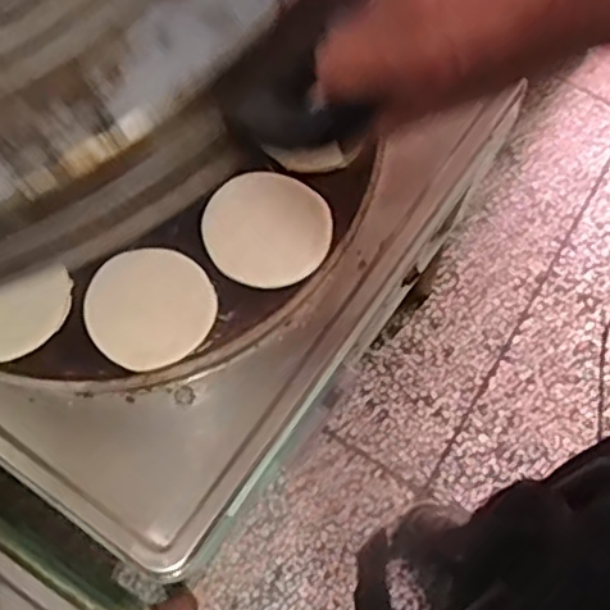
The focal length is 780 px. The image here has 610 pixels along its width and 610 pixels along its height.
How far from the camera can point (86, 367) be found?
0.691 metres

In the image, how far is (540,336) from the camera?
4.848ft

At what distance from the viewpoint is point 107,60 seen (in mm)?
425

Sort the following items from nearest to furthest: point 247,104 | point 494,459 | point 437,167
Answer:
point 247,104 → point 437,167 → point 494,459

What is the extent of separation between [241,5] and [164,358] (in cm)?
35.2

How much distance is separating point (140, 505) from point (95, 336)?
256 millimetres

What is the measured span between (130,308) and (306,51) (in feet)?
1.230

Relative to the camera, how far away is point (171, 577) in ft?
2.289

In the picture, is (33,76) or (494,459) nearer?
(33,76)

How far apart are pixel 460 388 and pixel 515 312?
0.609ft

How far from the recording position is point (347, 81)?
1.271 ft

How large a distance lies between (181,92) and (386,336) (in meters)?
1.085

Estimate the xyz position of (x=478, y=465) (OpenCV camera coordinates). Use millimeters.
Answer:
(312, 292, 1406)

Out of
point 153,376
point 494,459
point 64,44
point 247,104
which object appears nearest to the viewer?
point 247,104

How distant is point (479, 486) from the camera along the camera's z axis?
139.2 centimetres

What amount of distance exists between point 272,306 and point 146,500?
307 mm

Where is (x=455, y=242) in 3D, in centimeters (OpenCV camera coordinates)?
(28.8, -11.7, 151.5)

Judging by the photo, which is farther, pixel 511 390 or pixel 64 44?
pixel 511 390

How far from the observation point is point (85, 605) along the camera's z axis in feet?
2.265

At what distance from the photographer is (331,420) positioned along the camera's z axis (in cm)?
139.3

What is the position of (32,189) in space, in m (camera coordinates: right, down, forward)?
(-0.145, -0.061, 0.408)

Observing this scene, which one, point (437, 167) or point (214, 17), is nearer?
point (214, 17)

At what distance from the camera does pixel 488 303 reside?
149.2cm
